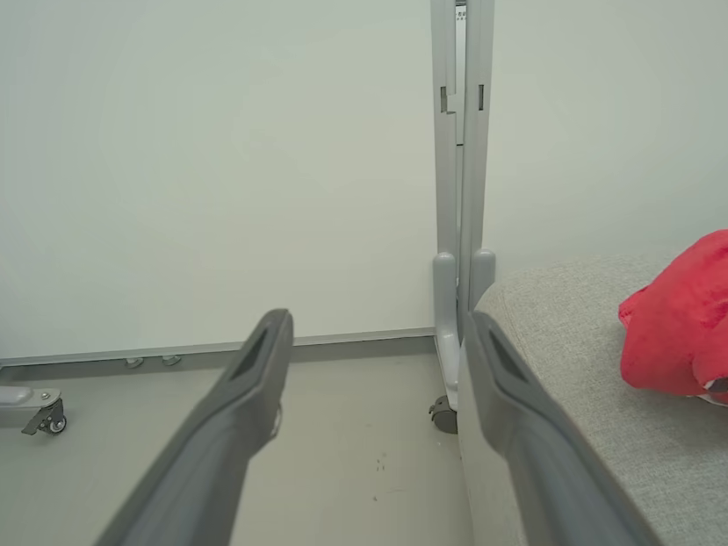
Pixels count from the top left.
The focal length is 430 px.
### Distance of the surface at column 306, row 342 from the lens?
85.7 cm

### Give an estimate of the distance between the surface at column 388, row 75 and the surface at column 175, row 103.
32.1 cm

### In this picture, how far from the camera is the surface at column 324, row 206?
72.6 cm

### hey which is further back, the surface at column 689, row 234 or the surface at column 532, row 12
the surface at column 689, row 234

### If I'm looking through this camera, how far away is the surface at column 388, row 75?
63.2 cm

